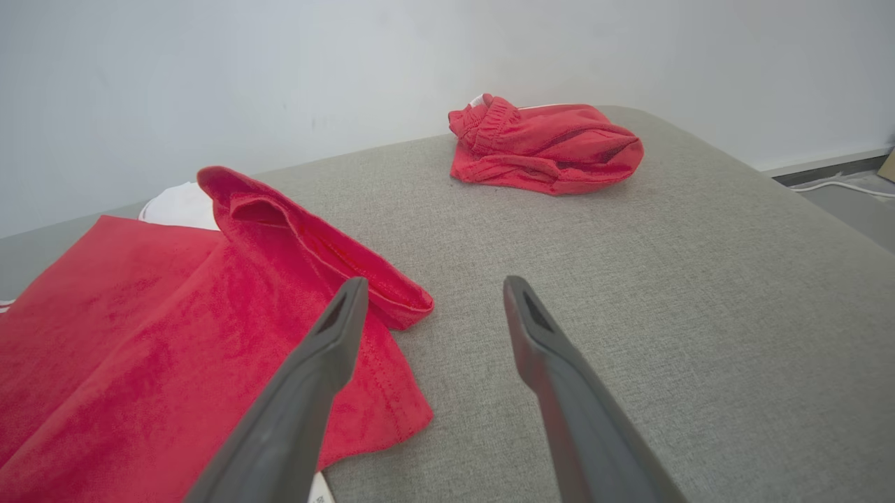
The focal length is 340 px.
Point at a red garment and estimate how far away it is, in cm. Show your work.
Pixel: (551, 149)
Edge pixels: (458, 137), (642, 157)
Size in the image = sqrt((642 - 458)**2 + (157 - 137)**2) = 185 px
True size ~ 14.0 cm
Distance = focal length * true size / size in the image = 340 * 14.0 / 185 = 25.7 cm
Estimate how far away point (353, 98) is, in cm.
50.5
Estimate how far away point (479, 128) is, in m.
0.271
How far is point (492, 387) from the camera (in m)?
0.160
